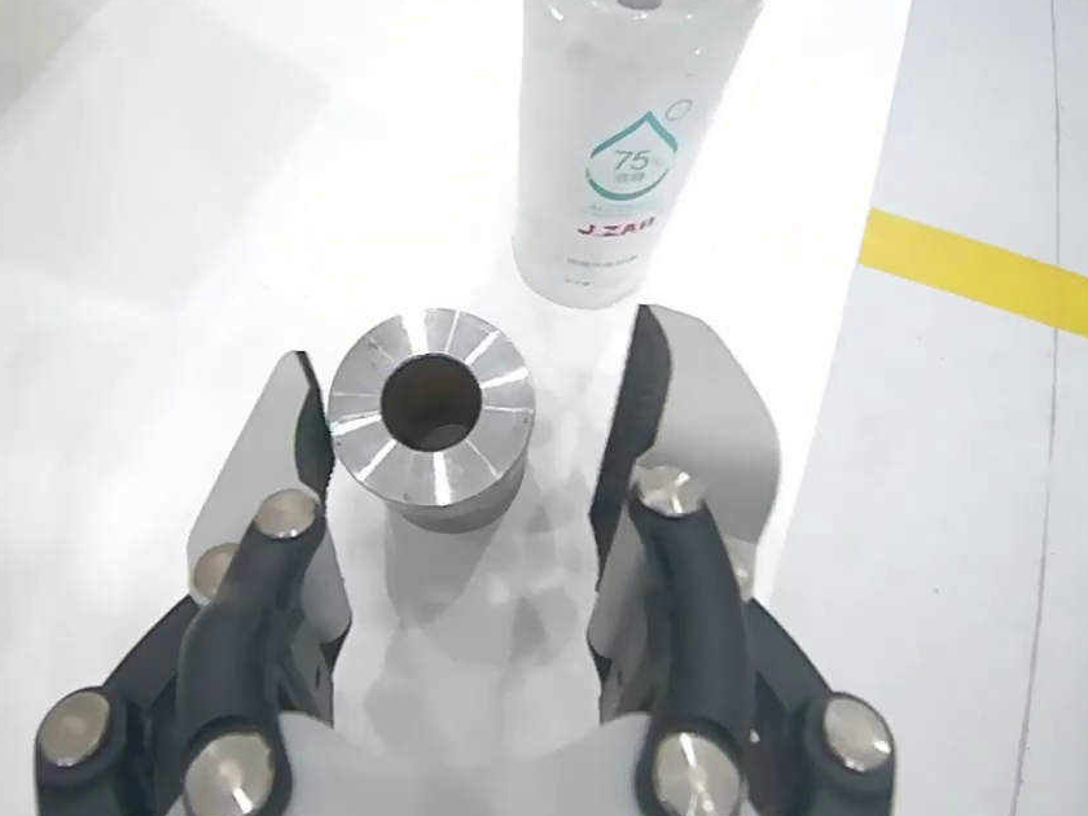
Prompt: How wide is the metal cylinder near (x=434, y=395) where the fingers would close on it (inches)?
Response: 1.3

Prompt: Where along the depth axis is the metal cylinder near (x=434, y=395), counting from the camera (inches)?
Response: 4.6

